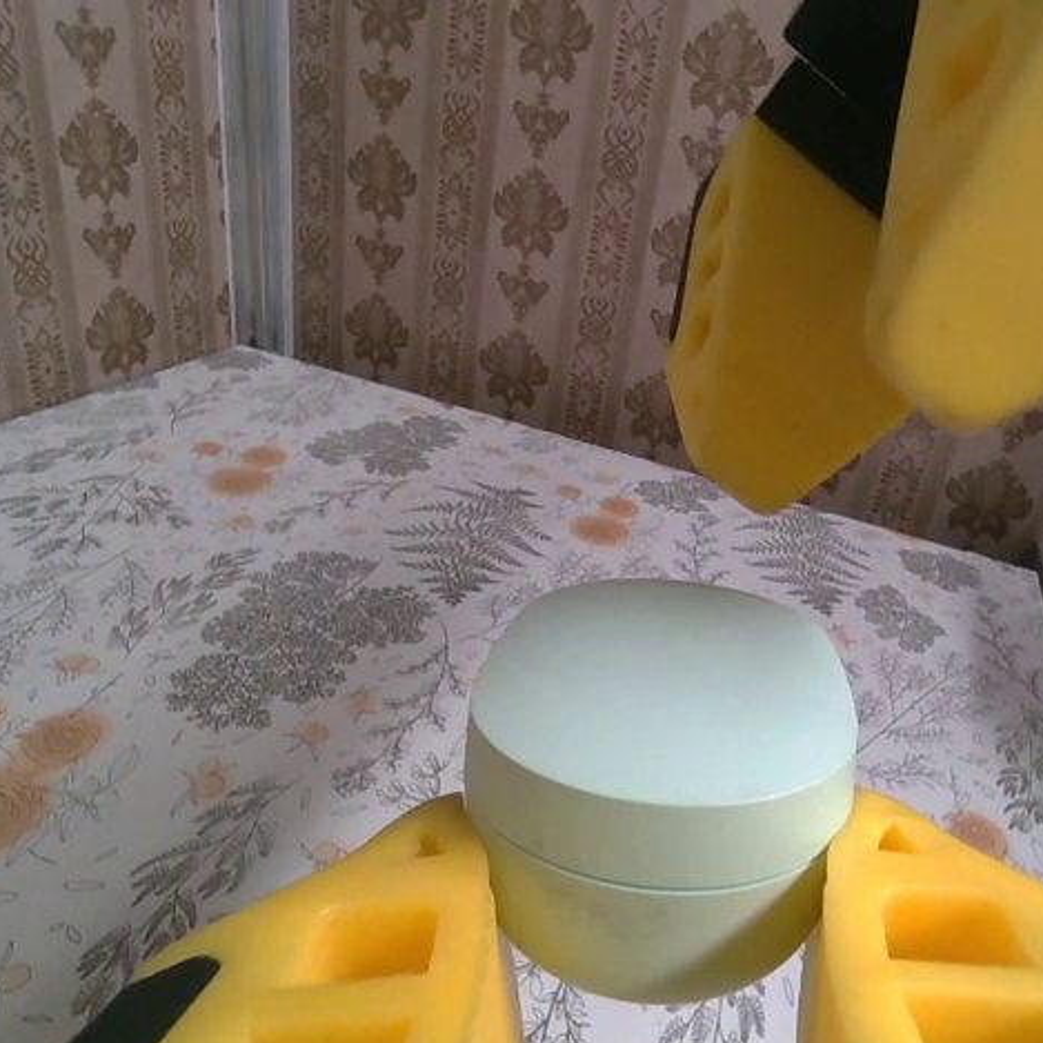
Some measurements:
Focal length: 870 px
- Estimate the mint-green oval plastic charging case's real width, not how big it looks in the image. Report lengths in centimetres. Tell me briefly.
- About 3.5 cm.
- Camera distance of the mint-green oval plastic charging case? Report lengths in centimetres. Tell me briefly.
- Approximately 7.7 cm.
